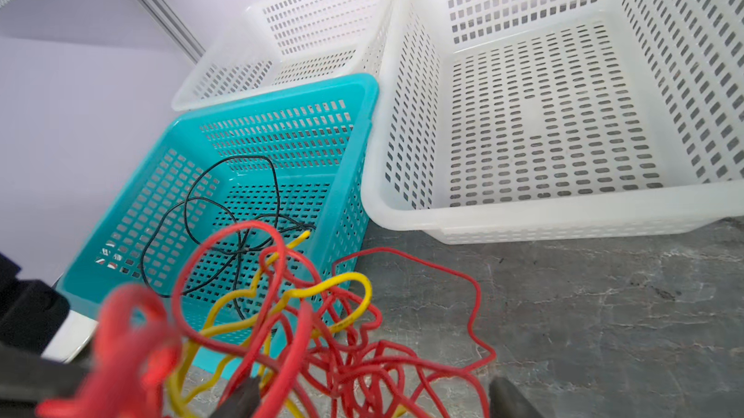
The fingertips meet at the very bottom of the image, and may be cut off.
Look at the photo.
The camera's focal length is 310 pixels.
What two moves in the plane perpendicular to the gripper's axis would put the TCP in line with the white basket at pixel (x=579, y=77)? No need to be exact. Use a full sentence.
=> Centering the claw on the white basket at pixel (x=579, y=77) means moving it 221 mm to the right and 64 mm up.
What do the fingertips have to move, sideways, up/down and forward/back, to reach the teal basket at pixel (x=306, y=126)? No need to be exact. Use a full sentence.
=> Reaching the teal basket at pixel (x=306, y=126) means the fingers travel 76 mm to the left, 14 mm up and 310 mm forward.
How far in front of the end effector tip, along its axis, is the white basket at pixel (x=579, y=77)? No need to be exact. Use a full sentence.
=> The white basket at pixel (x=579, y=77) lies ahead of the gripper tips, along the gripper axis, by 291 mm.
